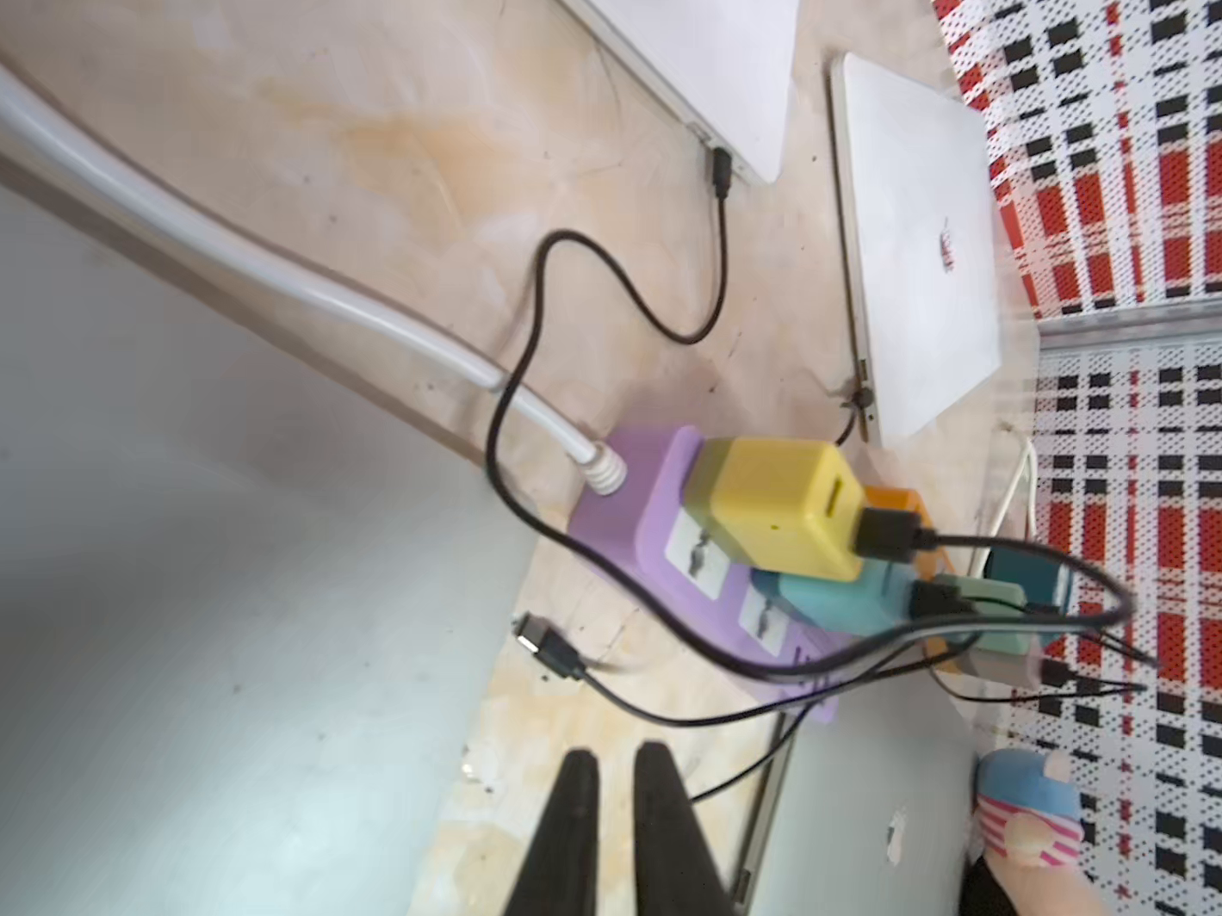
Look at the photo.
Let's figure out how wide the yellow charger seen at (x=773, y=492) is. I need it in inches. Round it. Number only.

2

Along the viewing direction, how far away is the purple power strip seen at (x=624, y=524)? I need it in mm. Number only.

179

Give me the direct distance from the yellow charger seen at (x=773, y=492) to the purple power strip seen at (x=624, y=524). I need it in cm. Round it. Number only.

5

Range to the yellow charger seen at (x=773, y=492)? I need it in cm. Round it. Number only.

16

